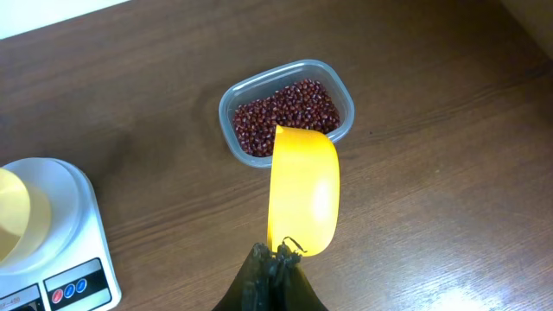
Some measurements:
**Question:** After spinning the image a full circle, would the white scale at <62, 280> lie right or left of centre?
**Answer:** left

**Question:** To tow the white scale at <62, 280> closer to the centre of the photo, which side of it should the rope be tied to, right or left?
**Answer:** right

